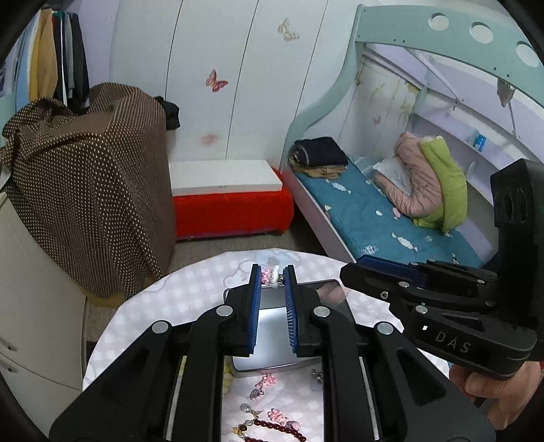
Checking: how far is the spot at (308,361) from my camera right now?
The spot at (308,361) sits about 17.5cm away.
What's the z-distance of the spot at (317,86) from the camera?
Approximately 109.1cm.
Please determine how far apart the spot at (230,310) and the spot at (208,116) are.
Close to 119.6cm.
Could you work out the distance between the spot at (308,361) and the spot at (146,126)?
~71.0cm
What depth does the camera see the spot at (247,44) at?
The camera is 81.3cm from the spot at (247,44).
Using depth, how far is the spot at (247,44) from the spot at (317,86)?
Around 51.0cm, point to point.
Tell me which of the spot at (146,126) and the spot at (208,116) is more distant from the lens.
The spot at (208,116), by depth.
